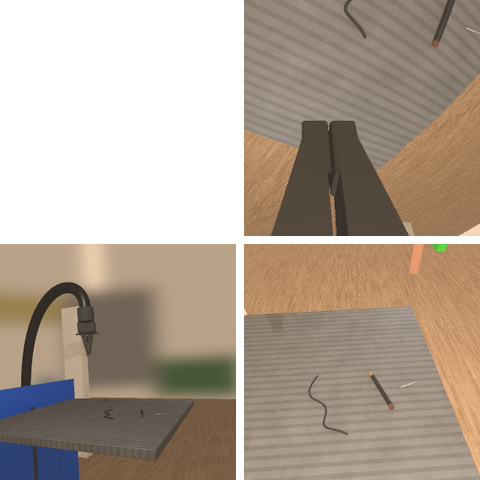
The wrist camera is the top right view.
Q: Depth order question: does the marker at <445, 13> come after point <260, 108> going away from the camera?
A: nope
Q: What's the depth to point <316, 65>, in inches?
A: 15
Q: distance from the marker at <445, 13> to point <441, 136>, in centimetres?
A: 153
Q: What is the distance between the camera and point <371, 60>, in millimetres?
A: 408
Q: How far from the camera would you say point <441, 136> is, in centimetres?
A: 179
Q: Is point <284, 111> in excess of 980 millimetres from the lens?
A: nope
